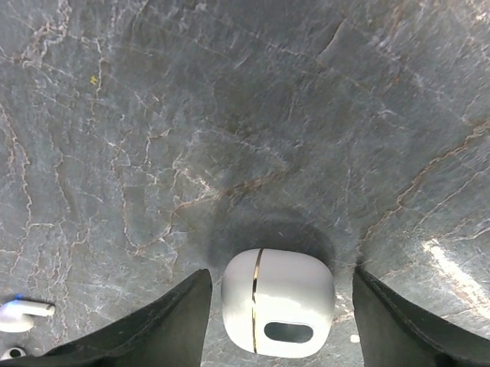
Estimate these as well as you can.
**Find which of the white earbud @ 12,317 and the white charging case @ 276,292 lies farther from the camera.**
Measured from the camera, the farther of the white earbud @ 12,317 and the white charging case @ 276,292 is the white earbud.

**Teleop here, how wide is the white charging case @ 276,292 so I can set the jaws? (Unit: inches)**
The real width of the white charging case @ 276,292 is roughly 1.7 in.

**How far is the white earbud @ 12,317 located from the white charging case @ 276,292? (Unit: inches)**
A straight line from the white earbud @ 12,317 to the white charging case @ 276,292 would be 6.1 in long.

